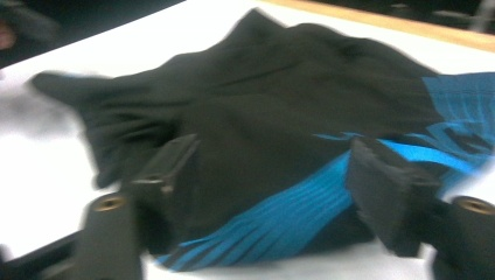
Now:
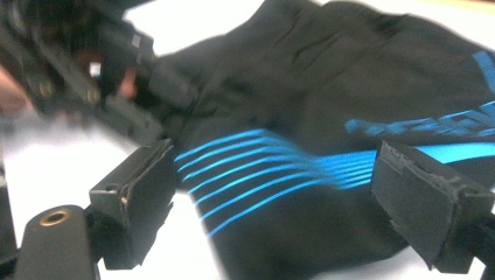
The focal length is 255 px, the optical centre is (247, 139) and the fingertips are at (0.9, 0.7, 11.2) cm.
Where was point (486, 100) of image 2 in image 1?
[434, 121]
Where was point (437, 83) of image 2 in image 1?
[391, 105]
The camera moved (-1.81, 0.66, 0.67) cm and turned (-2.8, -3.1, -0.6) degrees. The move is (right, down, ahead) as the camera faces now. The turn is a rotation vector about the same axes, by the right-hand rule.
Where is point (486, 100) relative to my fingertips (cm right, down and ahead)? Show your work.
Match in image 1: (434, 121)
Lens distortion: small
With the camera's turn undone = (434, 121) rotated by (2.8, 3.1, 0.6) degrees = (457, 110)
Shift in x = 457 - 486 = -29 px
Pixels from centre = 457 - 247 = 210 px
Depth = (focal length * move right - pixels from centre * move ahead) / shift = (255 * (-1.81) - 210 * 0.67) / (-29) = (-461.55 - 140.7) / (-29) = -602.25 / (-29) = 20.8 cm
Right of the camera ~ 19.7 cm
Down from the camera ~ -3.2 cm
From the fingertips = (right, down, depth) - fingertips = (19.7, -3.2, 20.8) - (0.9, 0.7, 11.2) = (18.8, -3.9, 9.6) cm
Between the fingers? no
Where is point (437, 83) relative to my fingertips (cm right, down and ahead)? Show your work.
Match in image 1: (391, 105)
Lens distortion: small
With the camera's turn undone = (391, 105) rotated by (2.8, 3.1, 0.6) degrees = (411, 93)
Shift in x = 411 - 437 = -26 px
Pixels from centre = 411 - 247 = 164 px
Depth = (focal length * move right - pixels from centre * move ahead) / shift = (255 * (-1.81) - 164 * 0.67) / (-26) = (-461.55 - 109.88) / (-26) = -571.43 / (-26) = 22.0 cm
Right of the camera ~ 16.6 cm
Down from the camera ~ -4.9 cm
From the fingertips = (right, down, depth) - fingertips = (16.6, -4.9, 22.0) - (0.9, 0.7, 11.2) = (15.7, -5.6, 10.8) cm
Between the fingers? no
